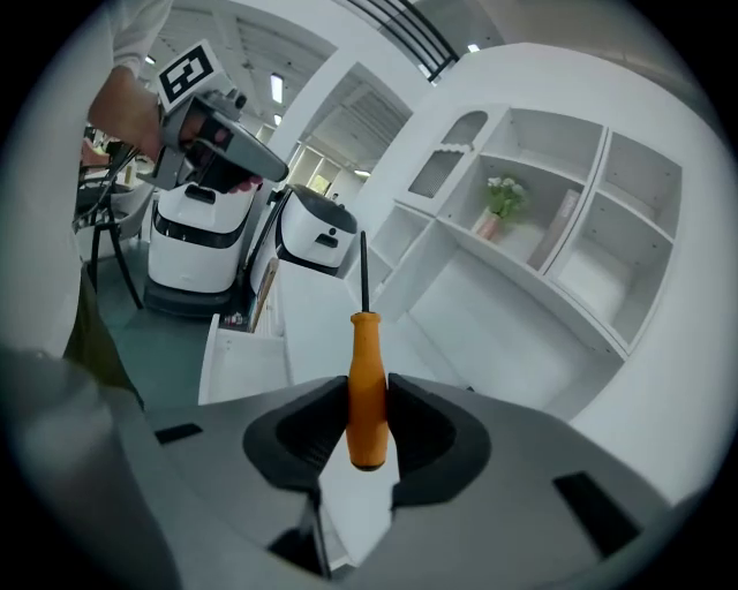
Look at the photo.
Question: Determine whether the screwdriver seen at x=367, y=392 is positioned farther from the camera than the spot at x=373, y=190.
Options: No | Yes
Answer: No

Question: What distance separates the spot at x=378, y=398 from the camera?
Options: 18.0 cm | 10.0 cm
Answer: 10.0 cm

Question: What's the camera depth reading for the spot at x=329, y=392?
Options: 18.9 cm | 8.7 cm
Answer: 8.7 cm

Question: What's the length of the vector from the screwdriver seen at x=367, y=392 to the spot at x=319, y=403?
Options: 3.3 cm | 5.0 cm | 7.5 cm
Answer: 3.3 cm

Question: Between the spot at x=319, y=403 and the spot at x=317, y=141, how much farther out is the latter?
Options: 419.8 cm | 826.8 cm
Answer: 419.8 cm

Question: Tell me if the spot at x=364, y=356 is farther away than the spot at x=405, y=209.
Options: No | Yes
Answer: No

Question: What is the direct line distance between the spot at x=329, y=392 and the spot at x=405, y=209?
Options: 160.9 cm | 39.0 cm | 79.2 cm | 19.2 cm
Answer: 79.2 cm

